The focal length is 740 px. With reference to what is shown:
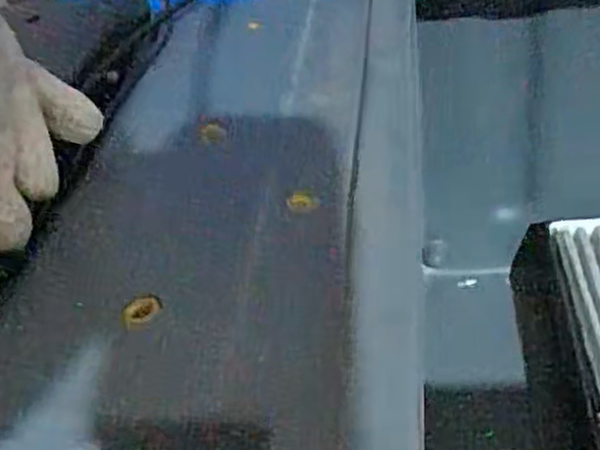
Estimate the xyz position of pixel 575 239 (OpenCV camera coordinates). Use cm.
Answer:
(15.6, 0.8, 39.8)

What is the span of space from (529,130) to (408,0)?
0.133 metres

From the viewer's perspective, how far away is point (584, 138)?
0.403 metres

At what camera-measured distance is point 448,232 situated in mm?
448

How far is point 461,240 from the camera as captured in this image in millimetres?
448

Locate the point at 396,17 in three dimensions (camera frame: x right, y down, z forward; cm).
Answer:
(4.6, -9.3, 32.5)

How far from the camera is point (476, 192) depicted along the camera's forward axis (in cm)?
43.7

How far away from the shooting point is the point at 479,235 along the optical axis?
1.463 feet

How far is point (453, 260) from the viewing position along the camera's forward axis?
451 mm

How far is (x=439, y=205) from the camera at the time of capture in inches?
17.48

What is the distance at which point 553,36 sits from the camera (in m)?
0.359

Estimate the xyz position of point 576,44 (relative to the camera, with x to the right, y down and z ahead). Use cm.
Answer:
(14.3, -9.2, 36.2)

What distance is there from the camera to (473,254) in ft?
1.471
